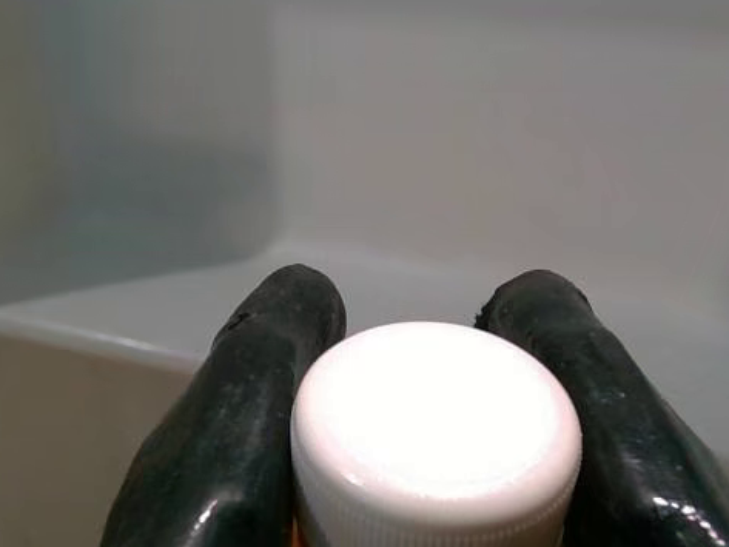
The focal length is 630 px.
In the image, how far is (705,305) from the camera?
19.8 cm

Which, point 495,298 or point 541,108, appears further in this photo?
point 541,108

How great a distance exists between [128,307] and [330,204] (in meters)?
0.077

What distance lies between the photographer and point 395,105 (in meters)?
0.201

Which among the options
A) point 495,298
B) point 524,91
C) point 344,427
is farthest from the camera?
point 524,91

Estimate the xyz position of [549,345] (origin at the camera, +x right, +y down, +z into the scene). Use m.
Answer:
(0.022, 0.009, 0.072)

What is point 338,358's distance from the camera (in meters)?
0.066

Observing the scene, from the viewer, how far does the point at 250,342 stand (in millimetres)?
70

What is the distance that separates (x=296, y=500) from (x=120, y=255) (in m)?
0.184

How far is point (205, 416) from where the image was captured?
0.061 meters

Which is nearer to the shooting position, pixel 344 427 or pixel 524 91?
pixel 344 427

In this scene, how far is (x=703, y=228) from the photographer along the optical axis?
0.643ft

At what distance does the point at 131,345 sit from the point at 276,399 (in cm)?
14.8

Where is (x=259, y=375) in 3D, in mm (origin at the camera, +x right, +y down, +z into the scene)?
(-11, 11, 66)

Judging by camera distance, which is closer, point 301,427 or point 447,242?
point 301,427

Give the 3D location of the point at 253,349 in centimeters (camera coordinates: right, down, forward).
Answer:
(-1.2, 0.9, 6.9)

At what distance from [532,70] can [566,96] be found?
13 millimetres

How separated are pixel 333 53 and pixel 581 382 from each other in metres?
0.158

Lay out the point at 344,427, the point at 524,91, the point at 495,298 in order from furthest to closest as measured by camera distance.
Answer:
the point at 524,91 → the point at 495,298 → the point at 344,427

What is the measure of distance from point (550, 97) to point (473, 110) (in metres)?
0.024

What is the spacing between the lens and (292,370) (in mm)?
68

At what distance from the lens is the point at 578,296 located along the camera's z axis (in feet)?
0.277

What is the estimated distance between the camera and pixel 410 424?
0.193ft
